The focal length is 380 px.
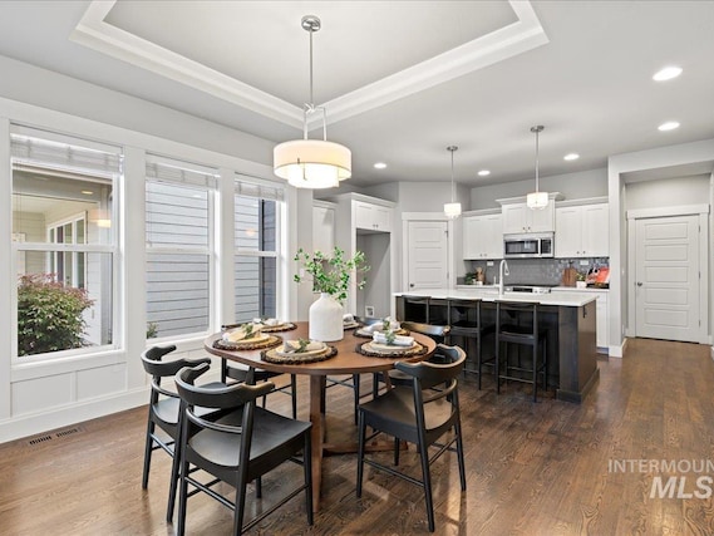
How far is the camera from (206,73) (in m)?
3.28

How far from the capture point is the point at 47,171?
310 centimetres

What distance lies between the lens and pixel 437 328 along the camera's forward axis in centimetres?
292

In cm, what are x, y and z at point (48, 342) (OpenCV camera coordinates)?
(-248, 60, 310)

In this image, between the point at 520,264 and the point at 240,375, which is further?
the point at 520,264

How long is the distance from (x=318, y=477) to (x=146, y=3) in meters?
3.06

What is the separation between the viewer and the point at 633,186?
627cm

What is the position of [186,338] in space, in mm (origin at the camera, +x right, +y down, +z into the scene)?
(-1729, 713, 3895)

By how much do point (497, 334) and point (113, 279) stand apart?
3.62 metres

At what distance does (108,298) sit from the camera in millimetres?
3401

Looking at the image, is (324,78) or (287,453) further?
(324,78)

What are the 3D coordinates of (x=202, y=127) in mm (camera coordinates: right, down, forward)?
(-1584, -1443, 3945)

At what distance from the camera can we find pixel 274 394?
3713mm

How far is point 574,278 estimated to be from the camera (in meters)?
6.17

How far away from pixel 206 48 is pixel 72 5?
85 cm

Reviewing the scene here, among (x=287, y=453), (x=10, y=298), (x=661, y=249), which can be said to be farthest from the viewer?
(x=661, y=249)

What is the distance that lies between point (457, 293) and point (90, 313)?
12.2ft

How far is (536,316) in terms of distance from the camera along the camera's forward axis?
357 centimetres

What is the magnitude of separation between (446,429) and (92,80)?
12.2ft

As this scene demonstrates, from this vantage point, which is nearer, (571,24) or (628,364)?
(571,24)

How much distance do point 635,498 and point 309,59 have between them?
3.62m

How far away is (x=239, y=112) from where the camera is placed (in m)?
3.77

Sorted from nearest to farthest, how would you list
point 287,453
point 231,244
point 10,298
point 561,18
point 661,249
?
point 287,453, point 561,18, point 10,298, point 231,244, point 661,249
